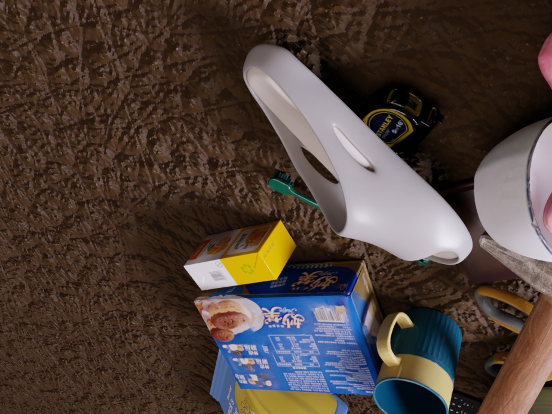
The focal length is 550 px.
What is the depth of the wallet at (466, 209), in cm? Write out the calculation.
Edges: (449, 184), (495, 282)
Physical size ≈ 10.5 cm
Size in the image = √((495 - 449)² + (282 - 184)²) = 108 px
Depth = focal length × physical size / size in the image = 550 × 10.5 / 108 = 53.5 cm
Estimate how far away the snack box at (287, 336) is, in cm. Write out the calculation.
Edges: (200, 315), (381, 315)
Physical size ≈ 22.2 cm
Size in the image = 381 - 200 = 181 px
Depth = focal length × physical size / size in the image = 550 × 22.2 / 181 = 67.5 cm
